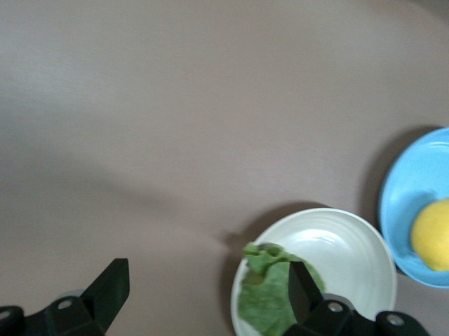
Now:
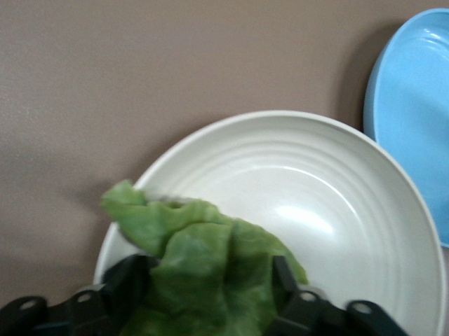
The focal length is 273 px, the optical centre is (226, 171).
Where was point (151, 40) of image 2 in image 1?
[259, 162]
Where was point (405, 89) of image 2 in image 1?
[417, 179]
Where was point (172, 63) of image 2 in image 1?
[268, 173]
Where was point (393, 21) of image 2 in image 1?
[415, 130]
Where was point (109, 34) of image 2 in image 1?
[239, 161]
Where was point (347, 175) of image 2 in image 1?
[362, 238]
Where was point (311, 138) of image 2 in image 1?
[340, 218]
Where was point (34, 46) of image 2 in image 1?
[207, 171]
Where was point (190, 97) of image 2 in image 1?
[276, 191]
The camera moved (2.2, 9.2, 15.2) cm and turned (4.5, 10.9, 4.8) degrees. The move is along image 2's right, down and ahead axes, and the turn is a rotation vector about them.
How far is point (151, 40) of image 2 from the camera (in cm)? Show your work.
Match in image 1: (259, 162)
Lens distortion: small
Corrected for the turn = (259, 162) rotated by (-4.5, -10.9, -4.8) degrees = (207, 183)
Disparity in y = 183 - 40 = 143 px
Pixels from centre = 183 - 171 = 12 px
Depth = (focal length * move down - pixels from centre * move ahead) / disparity = (273 * 9.2 - 12 * 15.2) / 143 = (2511.6 - 182.4) / 143 = 2329.2 / 143 = 16.3 cm
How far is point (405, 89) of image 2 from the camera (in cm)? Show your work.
Match in image 1: (417, 179)
Lens distortion: small
Corrected for the turn = (417, 179) rotated by (-4.5, -10.9, -4.8) degrees = (349, 186)
Disparity in y = 186 - 89 = 97 px
Pixels from centre = 186 - 171 = 15 px
Depth = (focal length * move down - pixels from centre * move ahead) / disparity = (273 * 9.2 - 15 * 15.2) / 97 = (2511.6 - 228) / 97 = 2283.6 / 97 = 23.5 cm
